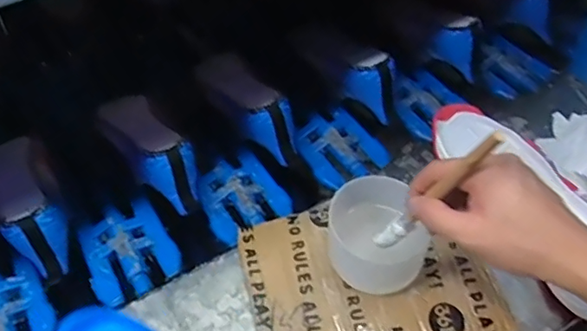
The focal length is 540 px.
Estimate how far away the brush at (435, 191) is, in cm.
42.4
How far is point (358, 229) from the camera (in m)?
0.465
